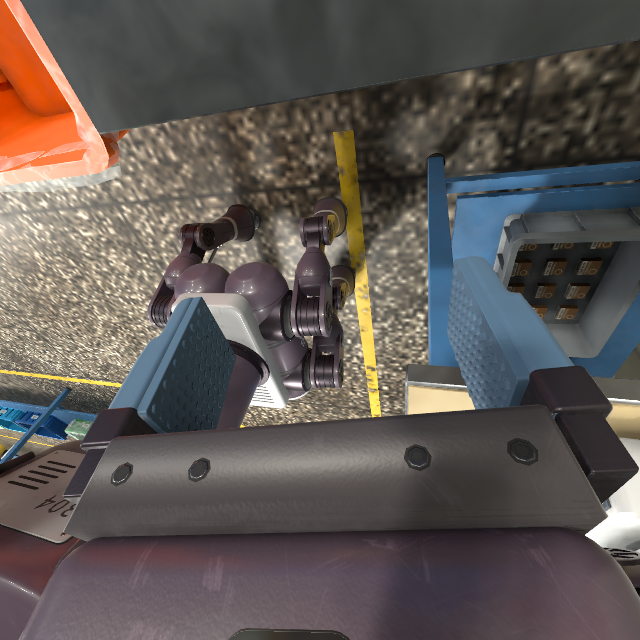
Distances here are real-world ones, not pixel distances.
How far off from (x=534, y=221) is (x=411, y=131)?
40.8cm

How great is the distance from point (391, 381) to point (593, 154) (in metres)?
1.243

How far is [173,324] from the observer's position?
0.114 meters

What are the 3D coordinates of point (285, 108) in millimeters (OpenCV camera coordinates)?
(-100, -611, 921)

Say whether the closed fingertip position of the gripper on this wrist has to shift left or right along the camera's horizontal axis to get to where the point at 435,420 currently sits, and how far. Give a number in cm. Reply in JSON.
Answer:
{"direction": "right", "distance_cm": 1.9}

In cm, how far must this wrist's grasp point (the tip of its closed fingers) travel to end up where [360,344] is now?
147.8

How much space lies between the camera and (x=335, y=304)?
3.280 ft

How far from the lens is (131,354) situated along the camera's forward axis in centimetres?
222.3

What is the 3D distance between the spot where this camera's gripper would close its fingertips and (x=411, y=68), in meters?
0.159

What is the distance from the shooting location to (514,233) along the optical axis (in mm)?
763

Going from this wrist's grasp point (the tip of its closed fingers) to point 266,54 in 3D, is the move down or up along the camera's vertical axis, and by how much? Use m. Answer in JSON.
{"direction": "up", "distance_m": 0.159}

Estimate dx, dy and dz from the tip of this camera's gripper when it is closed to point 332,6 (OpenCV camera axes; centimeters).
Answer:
(0.3, -16.7, 4.1)

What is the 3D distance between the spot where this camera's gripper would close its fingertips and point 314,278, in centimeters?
64.0

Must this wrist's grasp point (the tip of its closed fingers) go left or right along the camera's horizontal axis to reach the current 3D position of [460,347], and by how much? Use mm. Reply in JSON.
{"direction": "right", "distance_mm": 48}

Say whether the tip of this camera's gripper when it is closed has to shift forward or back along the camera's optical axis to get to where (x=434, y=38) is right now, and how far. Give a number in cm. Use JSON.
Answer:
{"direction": "forward", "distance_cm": 4.1}

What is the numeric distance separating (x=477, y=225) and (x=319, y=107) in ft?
1.795

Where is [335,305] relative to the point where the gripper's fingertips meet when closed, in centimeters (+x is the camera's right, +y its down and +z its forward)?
(4.5, -4.4, 87.1)

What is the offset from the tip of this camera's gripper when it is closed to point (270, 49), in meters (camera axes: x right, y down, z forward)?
(-0.034, -0.161, 0.060)

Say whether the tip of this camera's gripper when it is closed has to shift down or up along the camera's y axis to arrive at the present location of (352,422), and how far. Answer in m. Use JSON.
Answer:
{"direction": "down", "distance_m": 0.023}

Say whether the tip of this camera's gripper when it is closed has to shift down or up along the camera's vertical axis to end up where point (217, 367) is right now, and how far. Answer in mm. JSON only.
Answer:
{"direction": "down", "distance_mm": 22}
